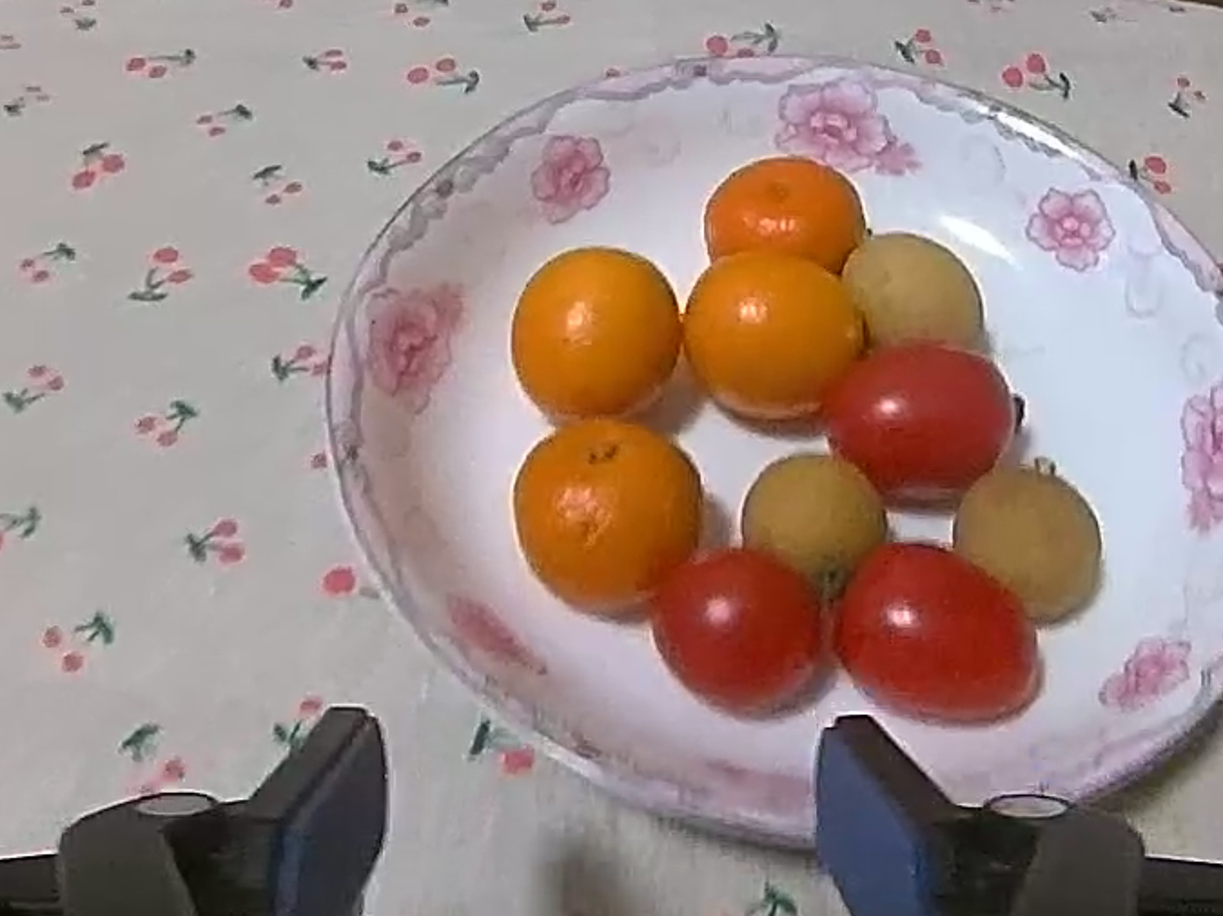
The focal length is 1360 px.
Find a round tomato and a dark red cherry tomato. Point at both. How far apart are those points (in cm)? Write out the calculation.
Round tomato: at (931, 635), depth ≈ 22.6 cm
Dark red cherry tomato: at (920, 414), depth ≈ 24.9 cm
Offset in the image plane ≈ 3.8 cm
Depth offset = 24.9 - 22.6 = 2.3 cm
Total distance = √(offset in the image plane² + depth offset²) = √(3.8² + 2.3²) = 4.4 cm
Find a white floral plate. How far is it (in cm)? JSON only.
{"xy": [1133, 349], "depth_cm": 28.1}
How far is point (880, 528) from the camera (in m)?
0.244
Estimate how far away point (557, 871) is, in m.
0.229
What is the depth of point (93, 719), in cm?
24.0
